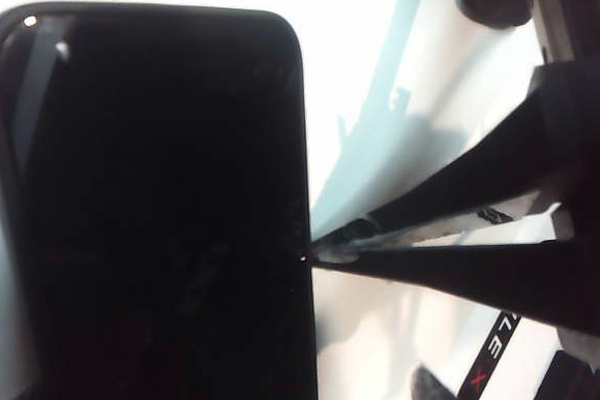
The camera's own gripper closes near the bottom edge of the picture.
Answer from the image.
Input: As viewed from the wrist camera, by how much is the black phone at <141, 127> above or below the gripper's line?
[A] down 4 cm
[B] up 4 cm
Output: [B] up 4 cm
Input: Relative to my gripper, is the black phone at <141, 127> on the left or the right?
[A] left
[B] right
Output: [A] left
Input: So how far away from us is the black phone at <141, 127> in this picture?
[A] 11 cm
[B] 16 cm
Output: [A] 11 cm
